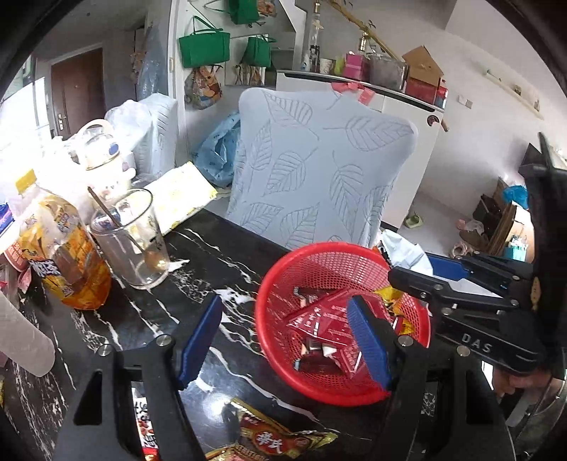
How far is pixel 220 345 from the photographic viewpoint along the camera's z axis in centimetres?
20.4

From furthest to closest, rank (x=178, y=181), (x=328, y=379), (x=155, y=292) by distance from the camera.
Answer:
(x=178, y=181)
(x=155, y=292)
(x=328, y=379)

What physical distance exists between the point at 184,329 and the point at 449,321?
0.132 m

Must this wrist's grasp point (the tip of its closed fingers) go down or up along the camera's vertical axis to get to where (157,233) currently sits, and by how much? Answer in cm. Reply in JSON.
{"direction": "up", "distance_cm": 4.3}

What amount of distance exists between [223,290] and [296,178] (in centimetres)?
33.8

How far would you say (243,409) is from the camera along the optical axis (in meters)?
0.125

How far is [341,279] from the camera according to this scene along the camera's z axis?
0.265 metres

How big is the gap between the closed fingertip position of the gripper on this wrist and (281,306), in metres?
0.086

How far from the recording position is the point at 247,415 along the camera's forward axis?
0.121 metres

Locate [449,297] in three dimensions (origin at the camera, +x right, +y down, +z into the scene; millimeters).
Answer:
(104, 36, 103)

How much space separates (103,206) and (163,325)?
0.521ft

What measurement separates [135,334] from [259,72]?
2510 millimetres

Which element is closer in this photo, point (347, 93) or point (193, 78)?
point (347, 93)

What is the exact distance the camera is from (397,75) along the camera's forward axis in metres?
0.853

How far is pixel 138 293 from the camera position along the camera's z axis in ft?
0.772

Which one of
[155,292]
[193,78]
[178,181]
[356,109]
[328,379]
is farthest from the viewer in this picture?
[193,78]

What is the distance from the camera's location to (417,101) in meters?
0.903

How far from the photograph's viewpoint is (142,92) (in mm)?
1258

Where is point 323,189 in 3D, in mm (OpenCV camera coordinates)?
(94, -117, 484)

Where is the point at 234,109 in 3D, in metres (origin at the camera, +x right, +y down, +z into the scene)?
(-0.469, -1.263, 1.790)

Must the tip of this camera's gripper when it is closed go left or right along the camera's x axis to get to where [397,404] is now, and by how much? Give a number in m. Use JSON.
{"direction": "right", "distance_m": 0.032}

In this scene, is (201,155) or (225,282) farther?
(201,155)

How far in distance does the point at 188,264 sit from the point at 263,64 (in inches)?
93.12

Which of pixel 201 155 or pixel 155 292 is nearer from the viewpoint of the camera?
pixel 155 292

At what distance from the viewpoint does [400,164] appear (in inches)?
15.54

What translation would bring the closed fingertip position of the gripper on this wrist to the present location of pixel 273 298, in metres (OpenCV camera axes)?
(-0.008, 0.020, 0.070)

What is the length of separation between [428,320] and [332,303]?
111 millimetres
